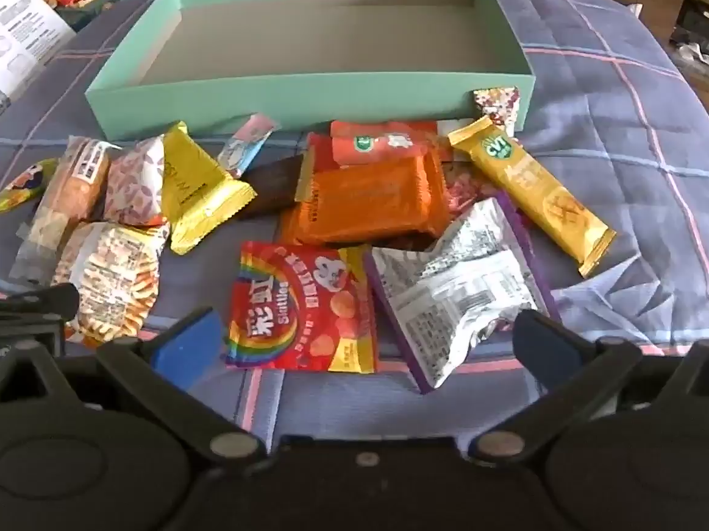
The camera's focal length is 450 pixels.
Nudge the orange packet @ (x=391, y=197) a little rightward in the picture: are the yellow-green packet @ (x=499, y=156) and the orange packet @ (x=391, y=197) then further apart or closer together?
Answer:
closer together
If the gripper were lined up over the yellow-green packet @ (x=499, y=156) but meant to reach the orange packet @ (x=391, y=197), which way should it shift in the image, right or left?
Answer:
left
